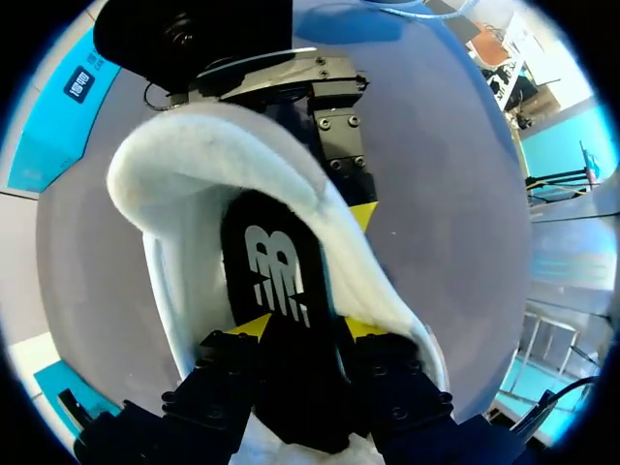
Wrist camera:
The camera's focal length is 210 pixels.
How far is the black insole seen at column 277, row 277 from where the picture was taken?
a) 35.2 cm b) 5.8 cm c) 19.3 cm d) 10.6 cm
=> d
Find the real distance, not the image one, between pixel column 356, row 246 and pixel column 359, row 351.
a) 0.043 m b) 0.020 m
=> a
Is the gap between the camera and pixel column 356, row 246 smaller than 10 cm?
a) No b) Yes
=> b
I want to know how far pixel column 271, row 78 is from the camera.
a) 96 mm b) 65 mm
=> b
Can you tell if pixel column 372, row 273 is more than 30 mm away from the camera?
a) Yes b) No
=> a
